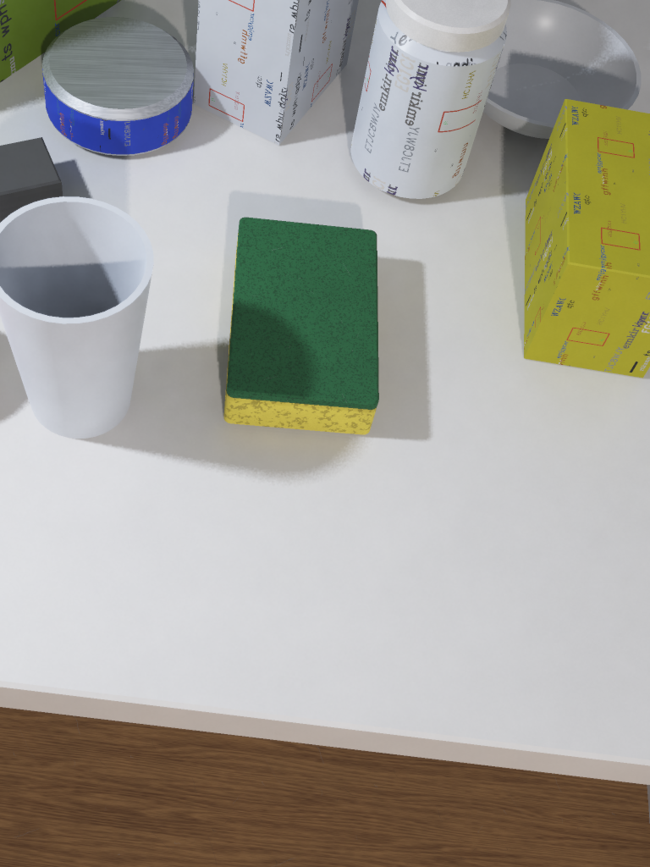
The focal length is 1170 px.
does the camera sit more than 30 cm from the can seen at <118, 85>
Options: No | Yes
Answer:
Yes
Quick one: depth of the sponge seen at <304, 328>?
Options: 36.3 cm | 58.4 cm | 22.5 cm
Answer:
58.4 cm
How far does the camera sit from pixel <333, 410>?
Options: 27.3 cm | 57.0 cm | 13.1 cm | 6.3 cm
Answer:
57.0 cm
